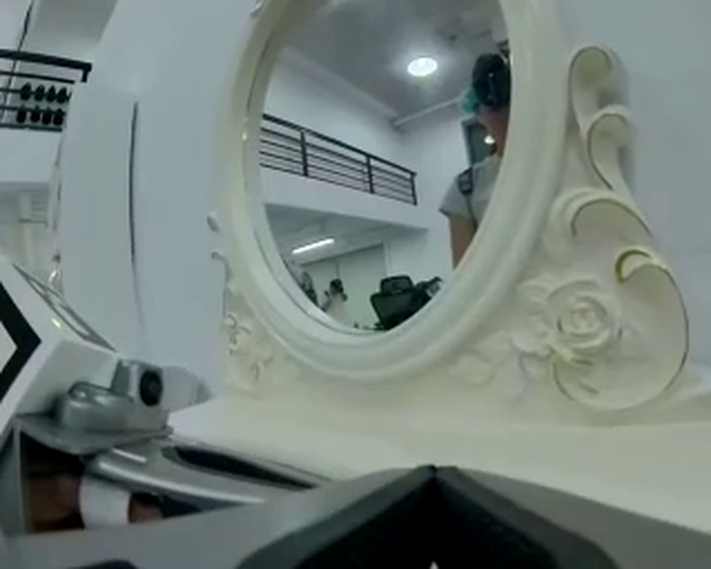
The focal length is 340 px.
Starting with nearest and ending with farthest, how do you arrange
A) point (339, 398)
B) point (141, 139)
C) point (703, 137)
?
point (703, 137) → point (339, 398) → point (141, 139)

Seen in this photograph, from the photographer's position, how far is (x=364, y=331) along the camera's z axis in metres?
0.41

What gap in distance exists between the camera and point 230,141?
57.3 cm

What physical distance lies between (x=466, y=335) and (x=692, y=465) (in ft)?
0.70

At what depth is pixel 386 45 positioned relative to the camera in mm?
399

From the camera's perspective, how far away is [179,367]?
2.953ft

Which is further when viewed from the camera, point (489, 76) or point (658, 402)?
point (489, 76)

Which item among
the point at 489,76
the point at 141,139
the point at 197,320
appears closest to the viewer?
the point at 489,76

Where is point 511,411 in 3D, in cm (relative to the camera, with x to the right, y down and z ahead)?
(14.2, 12.0, 27.7)

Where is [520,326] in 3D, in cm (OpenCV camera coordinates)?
(14.4, 3.7, 27.0)

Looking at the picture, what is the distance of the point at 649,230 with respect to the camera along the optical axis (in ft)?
0.63

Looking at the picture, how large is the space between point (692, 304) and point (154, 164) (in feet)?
4.22

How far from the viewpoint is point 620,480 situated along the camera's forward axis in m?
0.15

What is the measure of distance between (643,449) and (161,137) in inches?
50.03

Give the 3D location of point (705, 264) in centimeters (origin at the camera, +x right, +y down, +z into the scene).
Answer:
(28.8, -2.2, 18.6)

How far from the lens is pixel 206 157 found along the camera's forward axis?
2.405 ft

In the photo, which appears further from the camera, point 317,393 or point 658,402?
point 317,393

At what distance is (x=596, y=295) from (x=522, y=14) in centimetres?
27.3

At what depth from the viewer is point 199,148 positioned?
76.2cm

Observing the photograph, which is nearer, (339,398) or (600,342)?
(600,342)

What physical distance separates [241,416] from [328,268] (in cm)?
25.4

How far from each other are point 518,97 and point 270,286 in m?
0.42

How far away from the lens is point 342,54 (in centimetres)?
45.3
